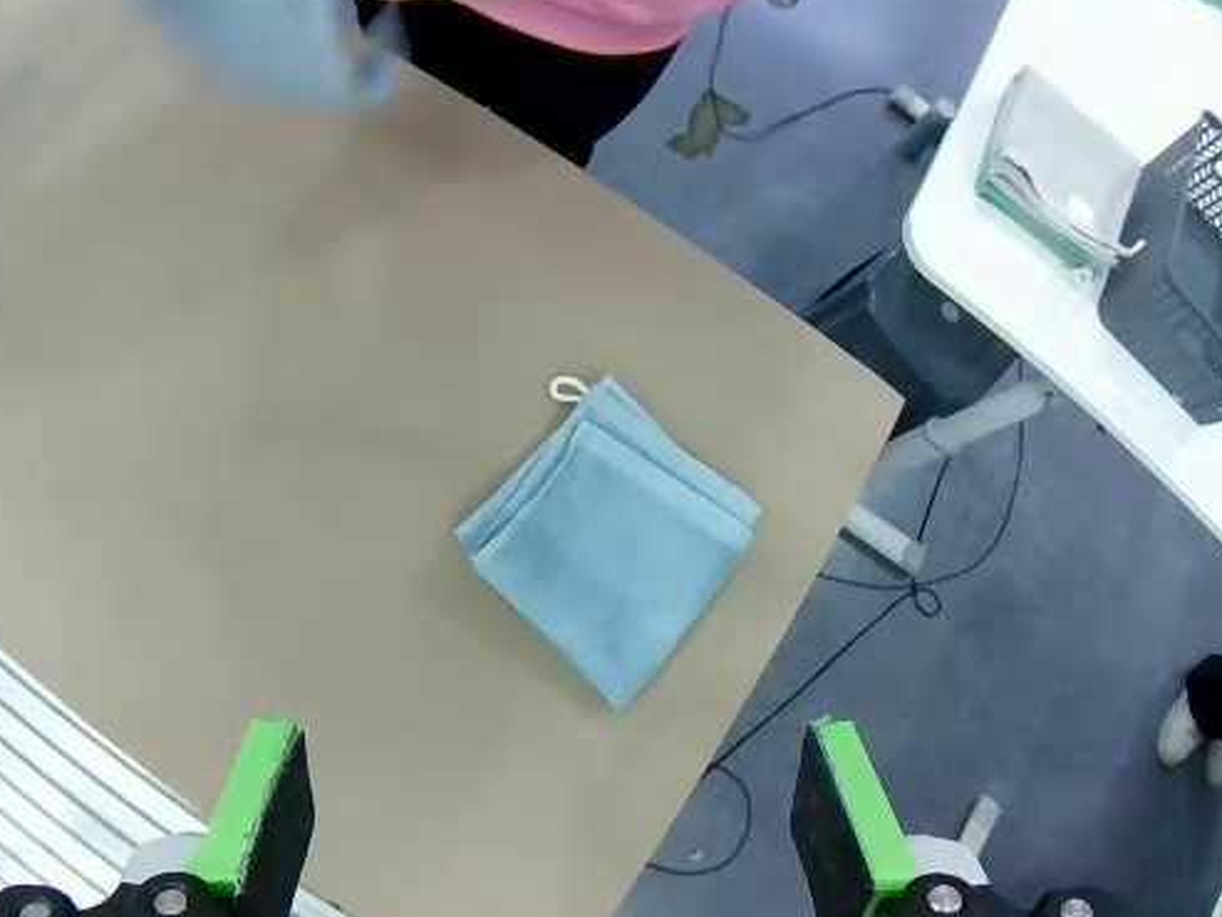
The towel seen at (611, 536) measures 0.173 m across.
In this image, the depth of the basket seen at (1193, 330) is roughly 0.722 m.
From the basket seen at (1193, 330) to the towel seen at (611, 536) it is 0.618 m.
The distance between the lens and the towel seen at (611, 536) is 0.662 m.
